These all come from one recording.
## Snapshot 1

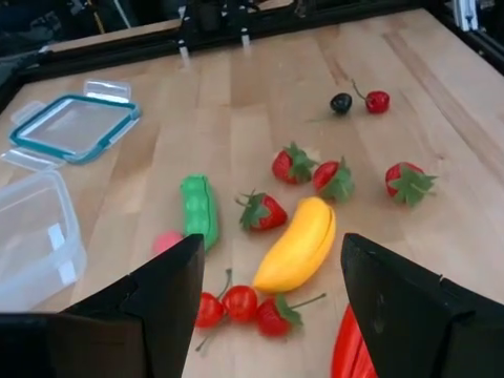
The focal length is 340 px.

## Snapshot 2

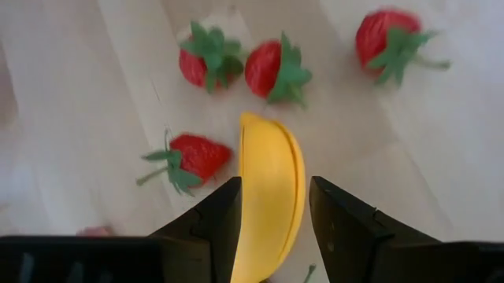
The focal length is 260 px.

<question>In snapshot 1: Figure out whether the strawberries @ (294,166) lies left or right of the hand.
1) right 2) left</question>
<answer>1</answer>
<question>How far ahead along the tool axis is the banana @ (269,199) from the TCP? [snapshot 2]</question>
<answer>10mm</answer>
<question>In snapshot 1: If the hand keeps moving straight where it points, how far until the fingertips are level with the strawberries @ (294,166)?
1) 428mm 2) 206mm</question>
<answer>2</answer>
